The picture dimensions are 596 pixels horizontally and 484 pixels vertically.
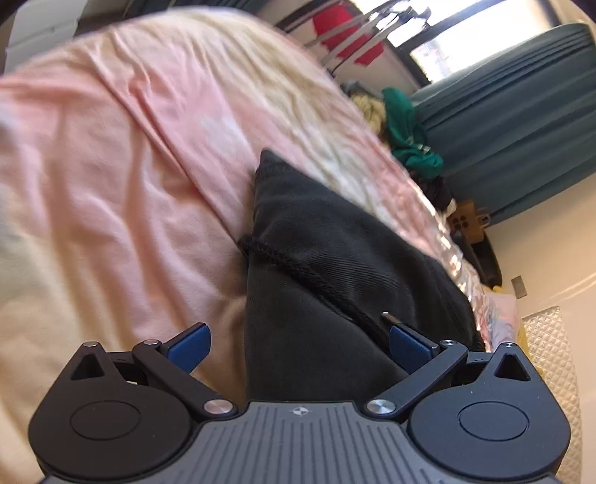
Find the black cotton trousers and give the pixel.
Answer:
[316,268]

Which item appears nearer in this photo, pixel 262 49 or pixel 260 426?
pixel 260 426

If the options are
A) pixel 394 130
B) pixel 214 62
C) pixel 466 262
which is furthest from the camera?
pixel 394 130

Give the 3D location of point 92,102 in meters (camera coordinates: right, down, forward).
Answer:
(-0.147, -0.111, 0.130)

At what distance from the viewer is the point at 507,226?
1.804 metres

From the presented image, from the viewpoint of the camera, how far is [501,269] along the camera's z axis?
1.685 m

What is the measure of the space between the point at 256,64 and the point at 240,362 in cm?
41.7

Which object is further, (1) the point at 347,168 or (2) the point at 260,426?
(1) the point at 347,168

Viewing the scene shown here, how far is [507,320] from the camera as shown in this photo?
1.053 m

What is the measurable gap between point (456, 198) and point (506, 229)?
1.764ft

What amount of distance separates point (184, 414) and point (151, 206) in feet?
0.454

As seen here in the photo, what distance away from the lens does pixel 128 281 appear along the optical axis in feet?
0.434

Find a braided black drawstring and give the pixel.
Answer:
[298,268]

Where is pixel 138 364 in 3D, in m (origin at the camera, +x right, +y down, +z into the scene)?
(-0.056, 0.036, 0.079)

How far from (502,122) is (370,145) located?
1.523 meters

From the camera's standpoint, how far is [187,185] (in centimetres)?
18.2

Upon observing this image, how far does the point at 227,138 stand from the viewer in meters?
0.234

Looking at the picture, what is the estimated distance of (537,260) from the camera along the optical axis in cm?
144.9

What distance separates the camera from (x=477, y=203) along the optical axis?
1.817 m
